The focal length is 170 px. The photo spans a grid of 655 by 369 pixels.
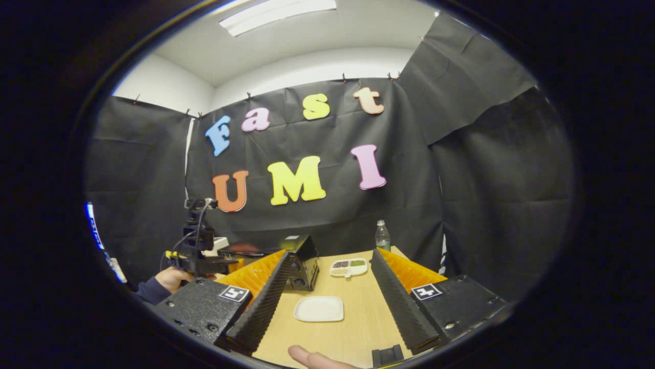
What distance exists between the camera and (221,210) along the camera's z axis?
1.016 m

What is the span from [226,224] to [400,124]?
1.511 meters

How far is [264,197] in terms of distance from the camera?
102.1cm

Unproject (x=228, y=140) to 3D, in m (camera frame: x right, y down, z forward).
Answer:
(-0.781, -0.420, 1.055)

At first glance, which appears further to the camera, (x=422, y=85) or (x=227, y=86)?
(x=227, y=86)

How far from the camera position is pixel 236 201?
1022 millimetres

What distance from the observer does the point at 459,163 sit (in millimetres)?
681

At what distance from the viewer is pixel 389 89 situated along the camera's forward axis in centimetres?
103.8

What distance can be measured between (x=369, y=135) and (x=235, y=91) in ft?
5.607

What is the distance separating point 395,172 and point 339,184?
374 mm

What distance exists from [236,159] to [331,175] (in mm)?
715

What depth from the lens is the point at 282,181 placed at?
103.0cm

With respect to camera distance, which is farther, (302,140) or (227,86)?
(227,86)

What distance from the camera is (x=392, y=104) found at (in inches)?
39.83

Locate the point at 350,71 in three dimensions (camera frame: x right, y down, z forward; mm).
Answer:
(214, -1271, 1183)

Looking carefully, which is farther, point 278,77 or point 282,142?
point 278,77

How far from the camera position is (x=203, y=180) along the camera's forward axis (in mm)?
1025
